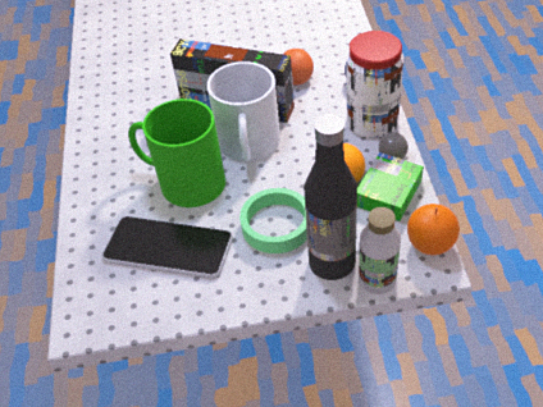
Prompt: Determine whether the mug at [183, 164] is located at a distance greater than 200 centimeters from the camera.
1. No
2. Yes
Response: 1

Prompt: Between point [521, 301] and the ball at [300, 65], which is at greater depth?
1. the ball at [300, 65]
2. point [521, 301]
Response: 2

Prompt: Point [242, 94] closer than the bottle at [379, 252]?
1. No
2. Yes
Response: 1

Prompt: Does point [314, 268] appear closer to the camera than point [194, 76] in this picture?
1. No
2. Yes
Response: 2

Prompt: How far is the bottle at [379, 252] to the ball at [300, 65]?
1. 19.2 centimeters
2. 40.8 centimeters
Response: 2

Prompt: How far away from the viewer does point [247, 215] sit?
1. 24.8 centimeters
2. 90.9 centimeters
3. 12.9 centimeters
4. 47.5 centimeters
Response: 2

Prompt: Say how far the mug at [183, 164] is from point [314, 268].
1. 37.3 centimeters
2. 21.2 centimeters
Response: 2

